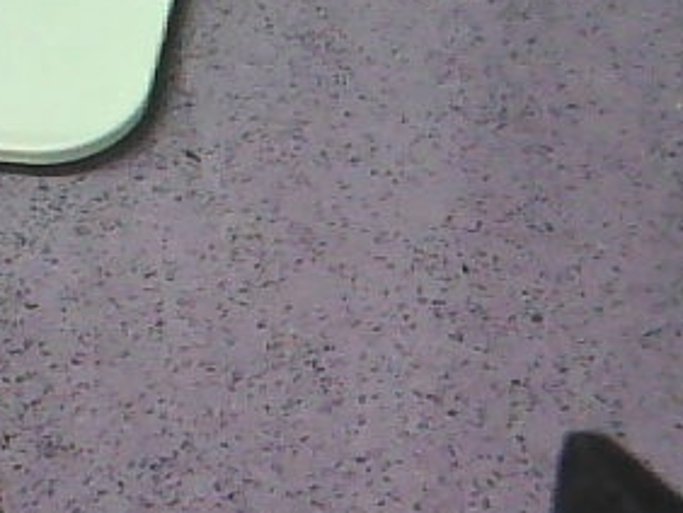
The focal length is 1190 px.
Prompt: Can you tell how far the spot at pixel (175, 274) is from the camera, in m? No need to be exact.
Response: 0.36 meters

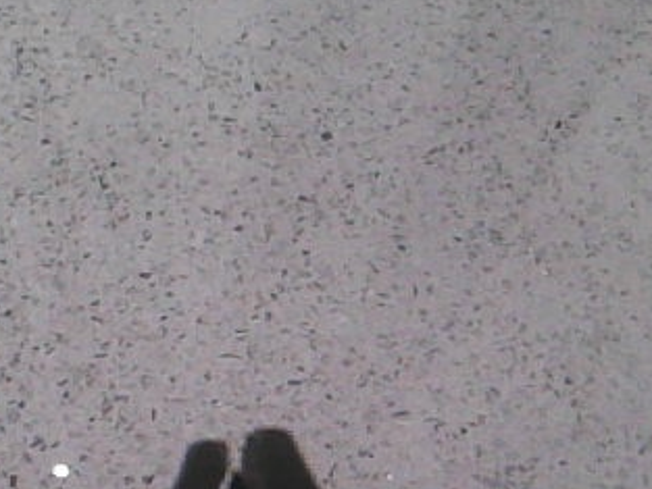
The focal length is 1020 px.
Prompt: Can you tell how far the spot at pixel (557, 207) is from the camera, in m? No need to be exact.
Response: 0.31 meters

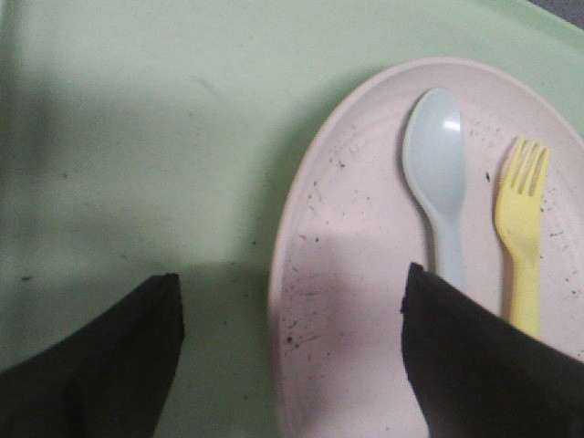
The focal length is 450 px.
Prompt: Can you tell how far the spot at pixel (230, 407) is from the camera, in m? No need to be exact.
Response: 0.13 meters

